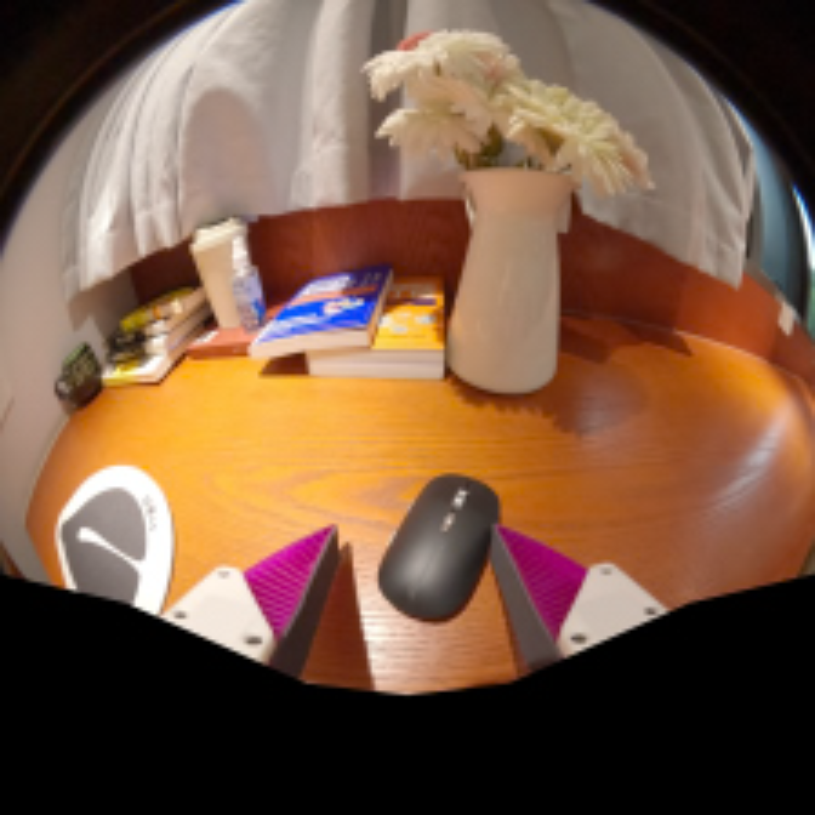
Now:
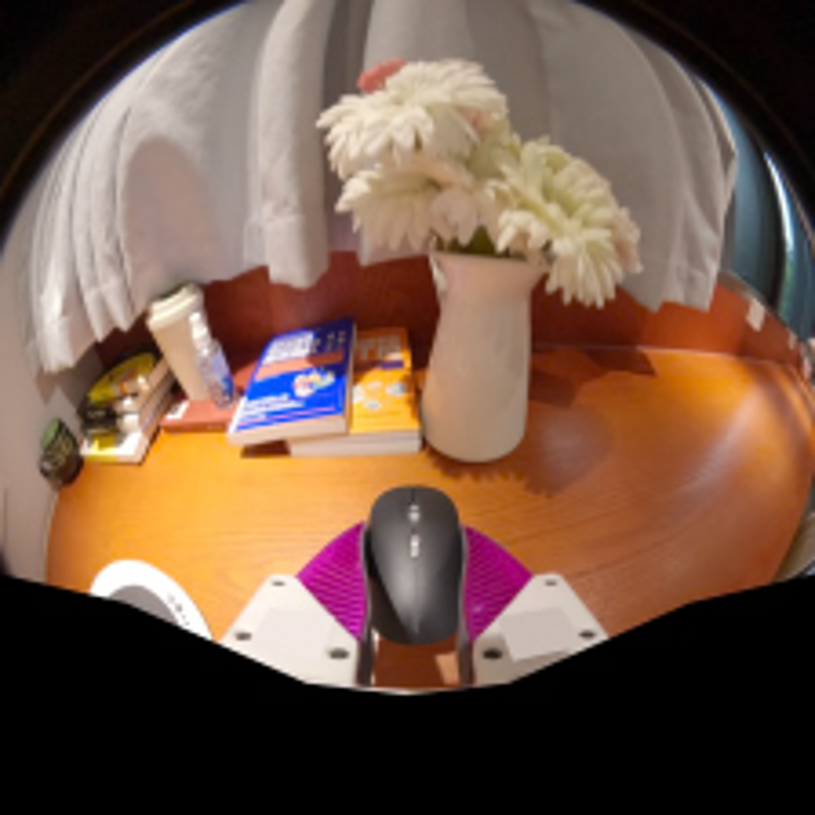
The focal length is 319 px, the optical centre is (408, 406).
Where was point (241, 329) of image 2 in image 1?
[282, 269]
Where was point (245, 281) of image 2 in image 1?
[290, 222]
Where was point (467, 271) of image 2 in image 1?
[491, 181]
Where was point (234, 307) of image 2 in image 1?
[277, 248]
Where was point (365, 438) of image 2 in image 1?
[387, 356]
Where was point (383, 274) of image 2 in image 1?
[423, 224]
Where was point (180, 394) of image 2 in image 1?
[212, 324]
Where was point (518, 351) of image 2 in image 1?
[546, 271]
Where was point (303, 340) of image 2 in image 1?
[340, 279]
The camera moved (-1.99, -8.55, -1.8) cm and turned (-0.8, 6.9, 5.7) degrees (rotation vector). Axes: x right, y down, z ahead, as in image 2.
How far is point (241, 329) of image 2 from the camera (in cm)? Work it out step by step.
Match in image 1: (282, 269)
Lens distortion: too large to triangulate
Estimated depth ≈ 45.9 cm
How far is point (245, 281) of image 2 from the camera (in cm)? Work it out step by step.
Match in image 1: (290, 222)
Lens distortion: too large to triangulate
Estimated depth ≈ 40.9 cm
